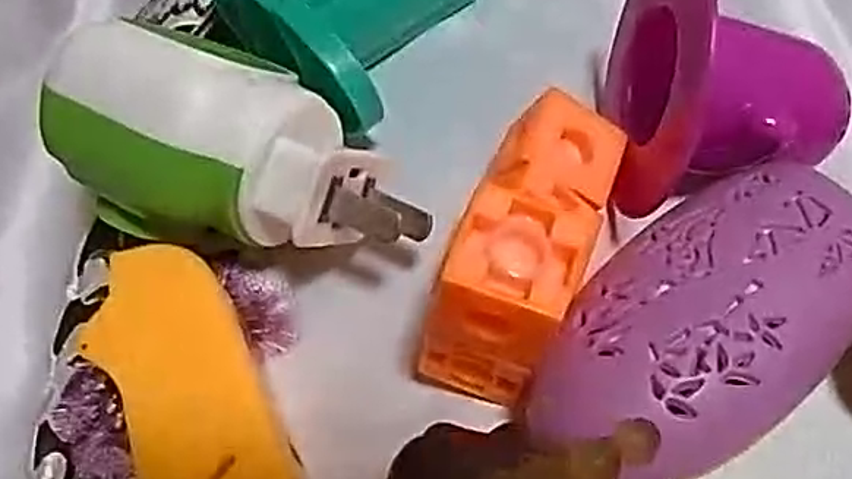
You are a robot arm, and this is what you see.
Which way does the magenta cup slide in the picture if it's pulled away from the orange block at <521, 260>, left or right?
right

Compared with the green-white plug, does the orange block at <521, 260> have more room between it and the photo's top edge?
yes

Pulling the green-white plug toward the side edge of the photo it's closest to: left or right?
left

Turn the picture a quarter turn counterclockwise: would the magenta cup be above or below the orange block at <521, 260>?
above

